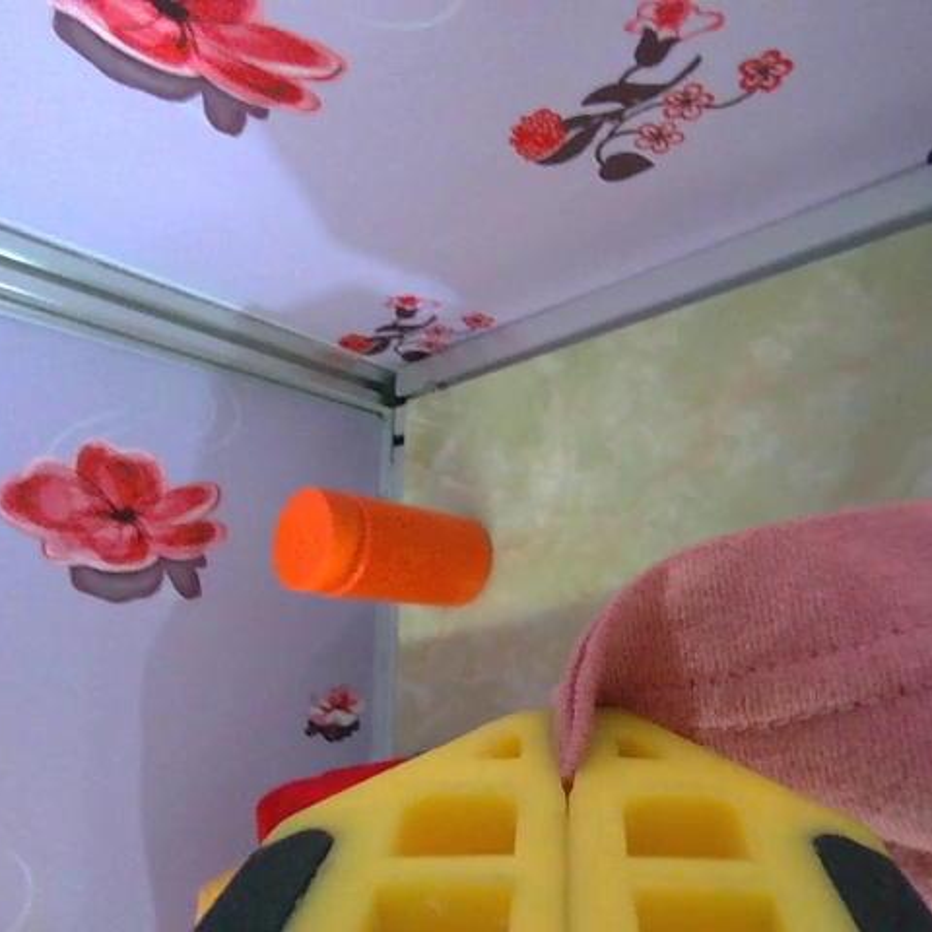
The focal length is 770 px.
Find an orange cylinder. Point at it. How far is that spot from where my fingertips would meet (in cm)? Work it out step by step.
Where the fingertips would meet: pixel (568, 704), depth ≈ 9.5 cm
Orange cylinder: pixel (381, 550), depth ≈ 37.2 cm
Forward = object depth - fingertip depth = 37.2 - 9.5 = 27.7 cm
Right of the fingertips ≈ -8.8 cm
Down from the fingertips ≈ 1.2 cm
Distance = √(forward² + right² + down²) = √(27.7² + (-8.8)² + 1.2²) = 29.1 cm
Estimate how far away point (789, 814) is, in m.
0.066
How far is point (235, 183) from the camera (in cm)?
35.2
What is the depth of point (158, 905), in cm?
41.0
